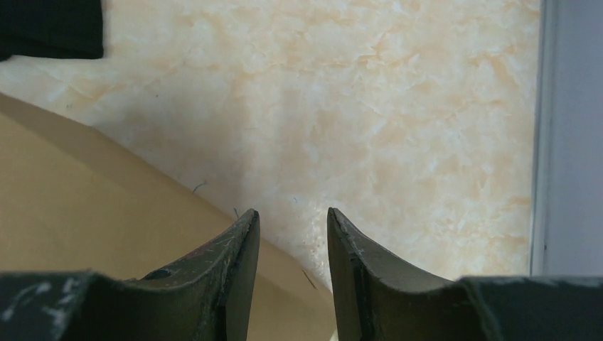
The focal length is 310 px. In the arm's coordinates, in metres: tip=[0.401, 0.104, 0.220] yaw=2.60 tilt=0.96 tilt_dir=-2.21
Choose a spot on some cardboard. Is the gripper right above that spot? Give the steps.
Cardboard: at (97, 213)
Spot straight below the gripper: (271, 204)
Offset right in the picture ~ -0.090 m
Offset up in the picture ~ 0.000 m
Picture right, in the arm's axes = (cos(yaw), sin(yaw)) = (cos(2.60), sin(2.60)) = (-0.857, 0.516)
Picture up, in the arm's axes = (-sin(yaw), cos(yaw)) = (-0.516, -0.857)
Move = offset right * picture right + offset up * picture up = -0.090 * (-0.857, 0.516) + 0.000 * (-0.516, -0.857) = (0.077, -0.046) m
Goal = tip + move = (0.401, 0.104) + (0.077, -0.046) = (0.478, 0.058) m
Distance to move = sqrt(0.077**2 + (-0.046)**2) = 0.090 m
Lined up (within 0.02 m)? 0.090 >= 0.02, so no
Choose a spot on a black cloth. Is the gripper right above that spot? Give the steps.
Black cloth: at (51, 28)
Spot straight below the gripper: (271, 204)
Offset right in the picture ~ -0.218 m
Offset up in the picture ~ 0.170 m
Picture right, in the arm's axes = (cos(yaw), sin(yaw)) = (cos(2.60), sin(2.60)) = (-0.857, 0.516)
Picture up, in the arm's axes = (-sin(yaw), cos(yaw)) = (-0.516, -0.857)
Move = offset right * picture right + offset up * picture up = -0.218 * (-0.857, 0.516) + 0.170 * (-0.516, -0.857) = (0.099, -0.258) m
Goal = tip + move = (0.401, 0.104) + (0.099, -0.258) = (0.500, -0.154) m
Distance to move = sqrt(0.099**2 + (-0.258)**2) = 0.276 m
Lined up (within 0.02 m)? 0.276 >= 0.02, so no
